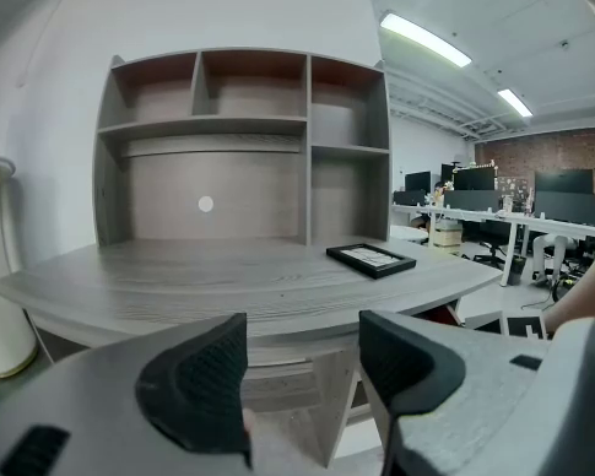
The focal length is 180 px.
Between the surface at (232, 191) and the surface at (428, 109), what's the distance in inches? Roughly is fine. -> It comes to 175 inches.
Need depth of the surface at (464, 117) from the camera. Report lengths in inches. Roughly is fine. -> Depth: 107 inches.
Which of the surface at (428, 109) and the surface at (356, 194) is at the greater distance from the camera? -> It's the surface at (428, 109).
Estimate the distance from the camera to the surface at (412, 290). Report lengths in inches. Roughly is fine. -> Maybe 9 inches.
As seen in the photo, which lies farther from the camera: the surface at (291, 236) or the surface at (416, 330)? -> The surface at (291, 236), by depth.
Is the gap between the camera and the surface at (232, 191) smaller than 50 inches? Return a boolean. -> true
